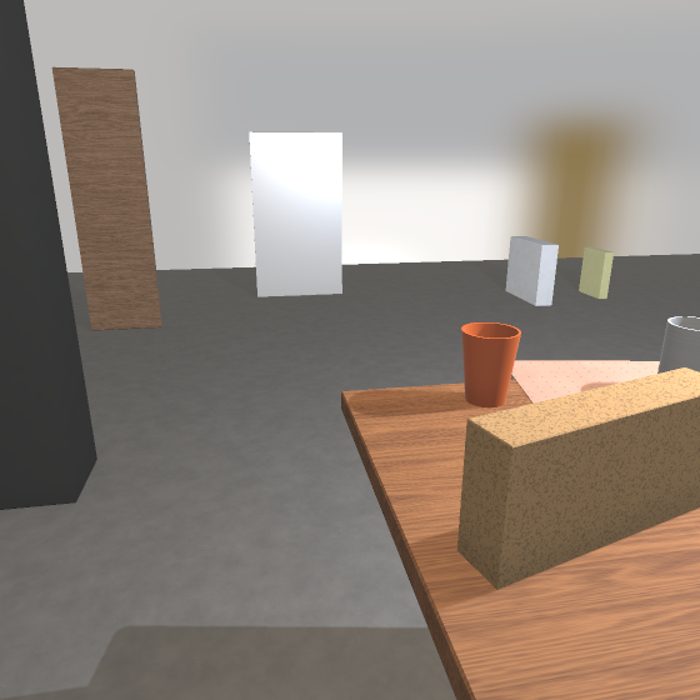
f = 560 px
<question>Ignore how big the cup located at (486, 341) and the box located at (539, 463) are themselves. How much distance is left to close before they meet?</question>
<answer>19.8 cm</answer>
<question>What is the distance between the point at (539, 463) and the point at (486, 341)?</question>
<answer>30.9 cm</answer>
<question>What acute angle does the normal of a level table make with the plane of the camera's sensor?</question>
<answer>19°</answer>
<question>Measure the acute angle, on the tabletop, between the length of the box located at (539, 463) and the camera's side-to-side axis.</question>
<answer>26°</answer>
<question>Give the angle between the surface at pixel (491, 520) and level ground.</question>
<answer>90°</answer>
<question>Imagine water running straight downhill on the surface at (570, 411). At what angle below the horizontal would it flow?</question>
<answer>0°</answer>
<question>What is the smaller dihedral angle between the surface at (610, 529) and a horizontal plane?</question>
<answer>90°</answer>
